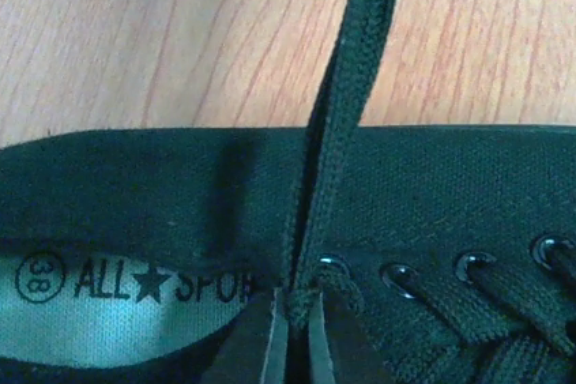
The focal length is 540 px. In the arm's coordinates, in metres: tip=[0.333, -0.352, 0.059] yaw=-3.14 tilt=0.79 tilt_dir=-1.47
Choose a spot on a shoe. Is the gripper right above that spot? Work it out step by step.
Shoe: pixel (553, 313)
Spot straight below the gripper: (299, 324)
Offset right in the image ~ 0.045 m
Offset up in the image ~ 0.002 m
Image right, in the arm's axes = (cos(yaw), sin(yaw)) = (cos(-3.14), sin(-3.14)) = (-1.000, -0.002)
Image up, in the arm's axes = (-sin(yaw), cos(yaw)) = (0.002, -1.000)
Move = offset right * image right + offset up * image up = 0.045 * (-1.000, -0.002) + 0.002 * (0.002, -1.000) = (-0.045, -0.002) m
New position = tip + move = (0.333, -0.352) + (-0.045, -0.002) = (0.288, -0.354) m
Length of the move = sqrt((-0.045)**2 + (-0.002)**2) = 0.045 m
Lined up (within 0.02 m)? 0.045 >= 0.02, so no
